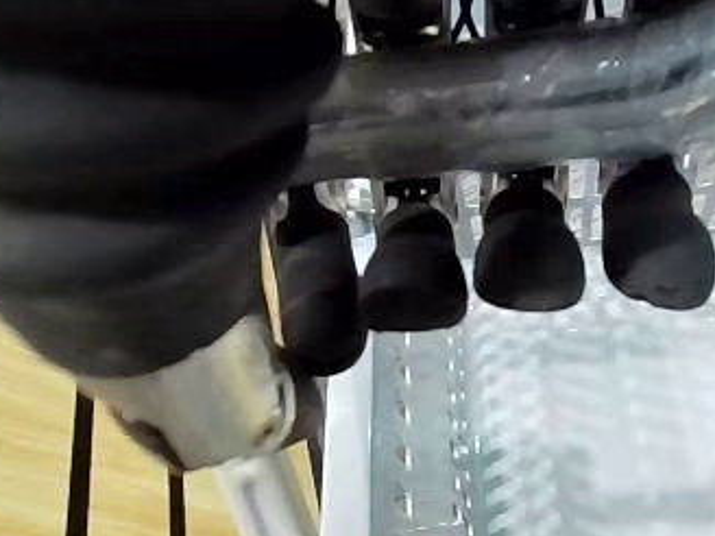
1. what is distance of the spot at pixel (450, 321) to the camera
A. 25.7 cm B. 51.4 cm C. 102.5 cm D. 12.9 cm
D. 12.9 cm
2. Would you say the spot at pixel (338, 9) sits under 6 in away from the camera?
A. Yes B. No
A. Yes
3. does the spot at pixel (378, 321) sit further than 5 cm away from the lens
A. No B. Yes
B. Yes
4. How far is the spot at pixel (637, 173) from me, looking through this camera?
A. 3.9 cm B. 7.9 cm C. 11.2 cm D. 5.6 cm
C. 11.2 cm
